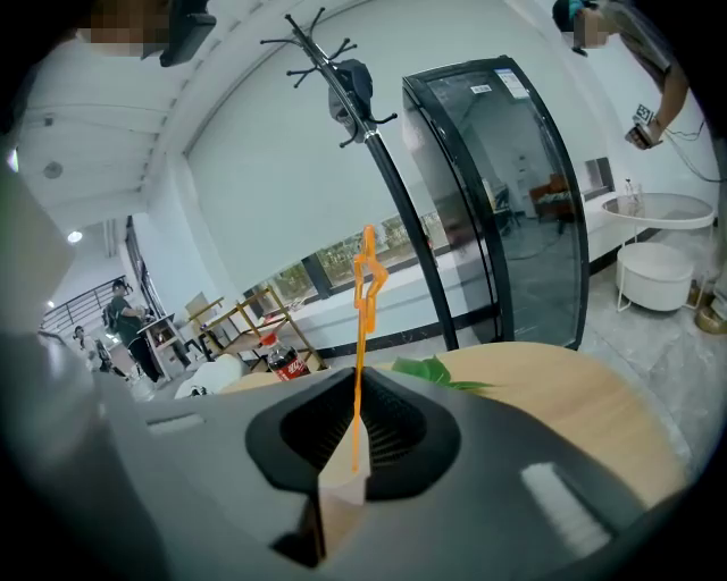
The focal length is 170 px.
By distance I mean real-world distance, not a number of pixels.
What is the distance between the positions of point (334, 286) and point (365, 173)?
2.684ft

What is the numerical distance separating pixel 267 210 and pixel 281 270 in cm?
46.5

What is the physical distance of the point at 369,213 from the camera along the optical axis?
97.4 centimetres

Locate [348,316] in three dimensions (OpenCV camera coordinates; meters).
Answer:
(-0.079, 0.189, 1.015)

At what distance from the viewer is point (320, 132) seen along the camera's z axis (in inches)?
32.86

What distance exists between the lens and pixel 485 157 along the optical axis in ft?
0.988

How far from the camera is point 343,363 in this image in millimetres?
1067

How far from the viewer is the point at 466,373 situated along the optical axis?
208 mm

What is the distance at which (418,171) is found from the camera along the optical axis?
31.56 inches

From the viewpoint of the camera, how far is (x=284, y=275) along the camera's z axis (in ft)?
4.852

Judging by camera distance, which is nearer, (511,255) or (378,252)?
(511,255)

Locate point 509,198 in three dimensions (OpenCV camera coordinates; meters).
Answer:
(0.364, -0.213, 0.318)

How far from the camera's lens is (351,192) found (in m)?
0.947

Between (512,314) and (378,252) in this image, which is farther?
(378,252)

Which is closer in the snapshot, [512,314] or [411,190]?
[512,314]

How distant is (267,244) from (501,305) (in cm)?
142.6

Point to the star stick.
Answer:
(367, 284)

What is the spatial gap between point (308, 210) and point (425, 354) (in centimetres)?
111.3
